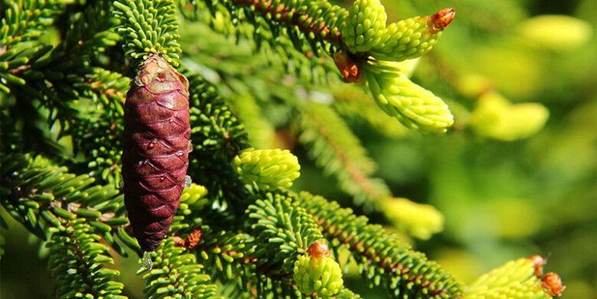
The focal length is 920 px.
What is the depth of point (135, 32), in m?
0.239
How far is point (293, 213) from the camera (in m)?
0.265
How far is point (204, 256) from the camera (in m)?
0.263
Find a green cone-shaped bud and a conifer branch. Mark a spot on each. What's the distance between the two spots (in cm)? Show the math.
Green cone-shaped bud: pixel (406, 99), depth ≈ 25.7 cm
Conifer branch: pixel (340, 153), depth ≈ 39.3 cm
Difference in the image plane ≈ 2.0 cm
Depth difference = 39.3 - 25.7 = 13.6 cm
Total distance = √(difference in the image plane² + depth difference²) = √(2.0² + 13.6²) = 13.7 cm
